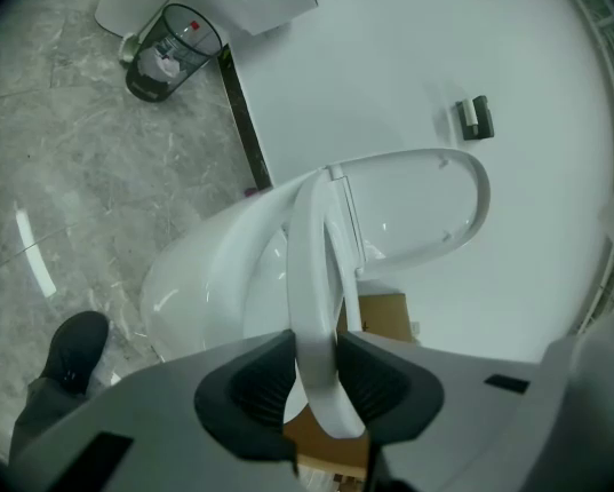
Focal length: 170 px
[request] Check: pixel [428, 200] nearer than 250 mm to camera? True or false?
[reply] false
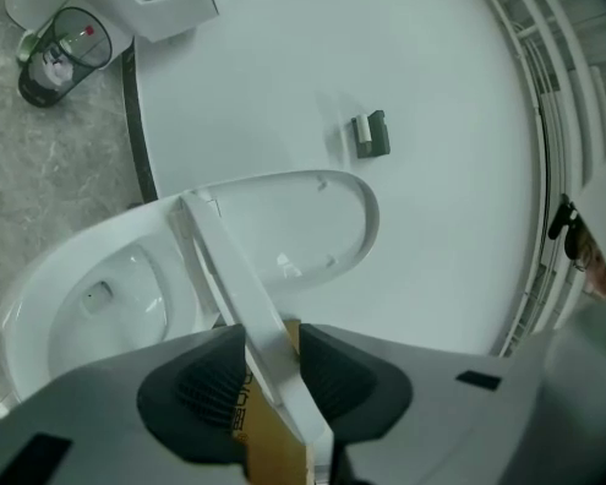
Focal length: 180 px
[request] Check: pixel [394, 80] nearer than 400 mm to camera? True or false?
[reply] false
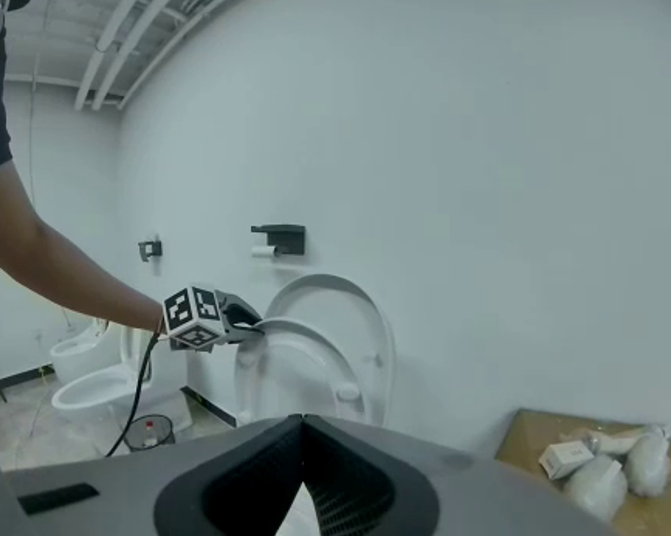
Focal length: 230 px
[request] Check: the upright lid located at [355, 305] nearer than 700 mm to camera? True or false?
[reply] true
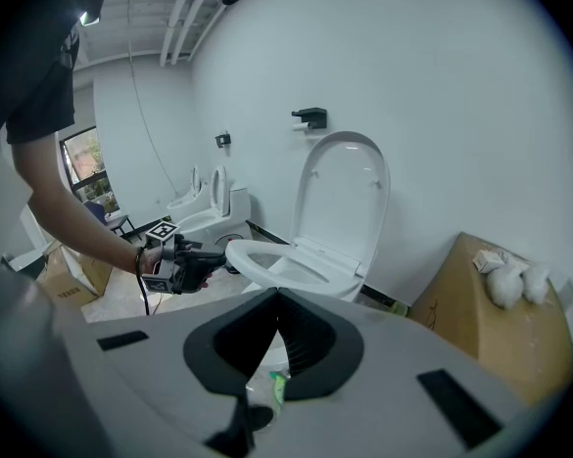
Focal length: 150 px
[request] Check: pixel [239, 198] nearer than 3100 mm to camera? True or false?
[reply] true
